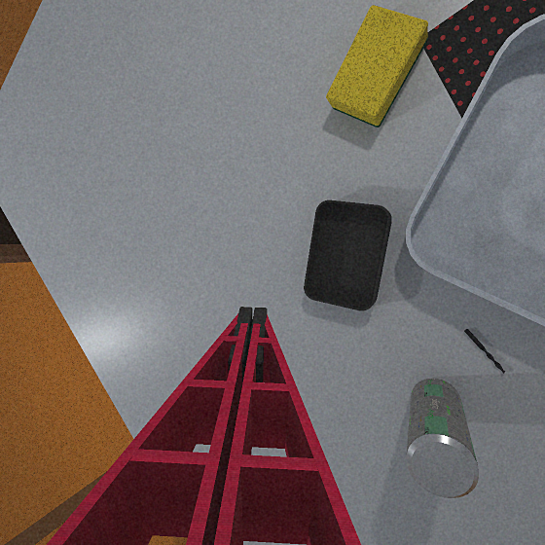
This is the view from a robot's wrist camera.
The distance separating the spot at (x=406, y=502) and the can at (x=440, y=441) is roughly 21.2 cm.
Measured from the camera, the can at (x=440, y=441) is 26.5 cm away.
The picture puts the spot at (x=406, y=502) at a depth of 41.0 cm.
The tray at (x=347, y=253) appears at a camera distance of 41.4 cm.
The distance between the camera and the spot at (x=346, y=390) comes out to 43.1 cm.
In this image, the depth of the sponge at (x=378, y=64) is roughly 35.5 cm.
